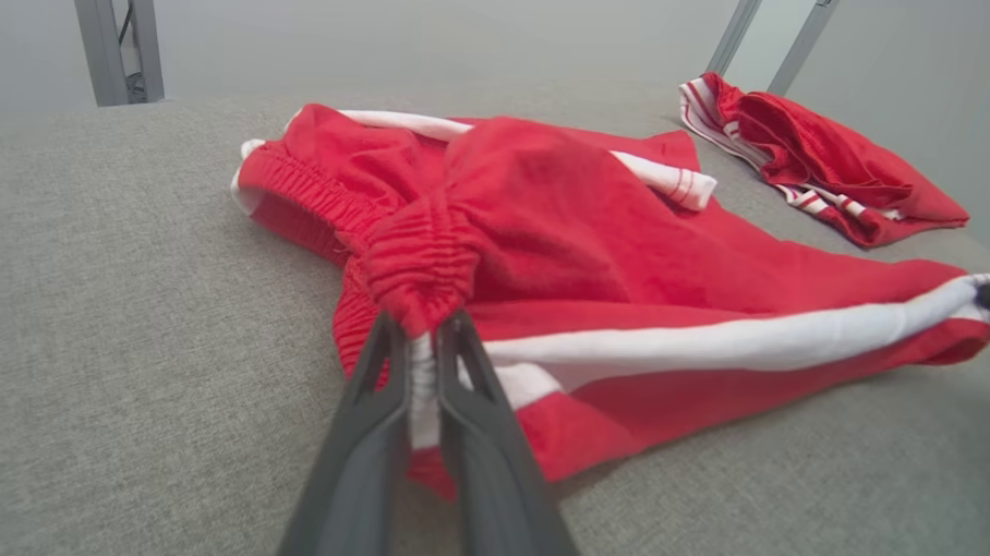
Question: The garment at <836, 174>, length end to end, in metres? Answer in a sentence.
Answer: The estimated length of the garment at <836, 174> is 0.200m.

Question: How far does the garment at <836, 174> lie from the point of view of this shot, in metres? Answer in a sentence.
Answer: The garment at <836, 174> appears at a camera distance of 0.352m.

